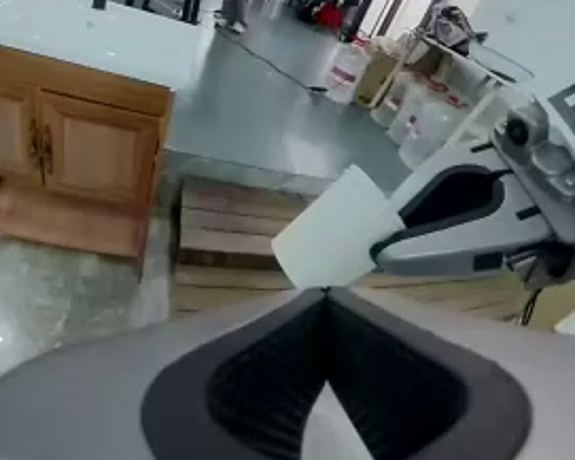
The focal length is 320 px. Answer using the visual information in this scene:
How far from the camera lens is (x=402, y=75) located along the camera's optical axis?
195.5cm

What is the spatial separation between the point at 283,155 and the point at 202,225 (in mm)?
531

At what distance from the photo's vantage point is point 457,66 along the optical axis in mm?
1766

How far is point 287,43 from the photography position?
2735 millimetres

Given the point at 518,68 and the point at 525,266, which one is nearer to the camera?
the point at 525,266

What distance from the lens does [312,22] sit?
3.895 m

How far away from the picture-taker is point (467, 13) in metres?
2.151

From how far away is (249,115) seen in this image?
1569 millimetres

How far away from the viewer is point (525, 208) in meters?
0.157

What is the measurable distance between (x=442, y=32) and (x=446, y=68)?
1.647ft

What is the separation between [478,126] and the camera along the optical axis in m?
1.395

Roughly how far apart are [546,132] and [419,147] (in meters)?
1.793

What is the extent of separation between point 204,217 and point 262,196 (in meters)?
0.274

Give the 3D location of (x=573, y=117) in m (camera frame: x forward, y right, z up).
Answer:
(0.128, 0.158, 0.053)

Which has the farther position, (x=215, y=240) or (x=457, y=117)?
(x=457, y=117)

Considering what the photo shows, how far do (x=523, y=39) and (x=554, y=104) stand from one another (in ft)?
7.373

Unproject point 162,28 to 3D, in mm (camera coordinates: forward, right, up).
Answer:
(740, -363, 526)

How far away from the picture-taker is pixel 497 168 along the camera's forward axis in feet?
0.577

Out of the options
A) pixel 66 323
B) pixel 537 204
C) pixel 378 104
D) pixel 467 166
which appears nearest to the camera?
pixel 537 204

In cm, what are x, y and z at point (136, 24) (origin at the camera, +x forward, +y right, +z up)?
(70.4, -42.2, 51.7)

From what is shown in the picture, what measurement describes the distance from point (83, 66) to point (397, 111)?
1.950m

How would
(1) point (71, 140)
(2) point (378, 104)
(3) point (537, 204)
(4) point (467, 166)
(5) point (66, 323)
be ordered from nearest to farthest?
(3) point (537, 204) < (4) point (467, 166) < (1) point (71, 140) < (5) point (66, 323) < (2) point (378, 104)
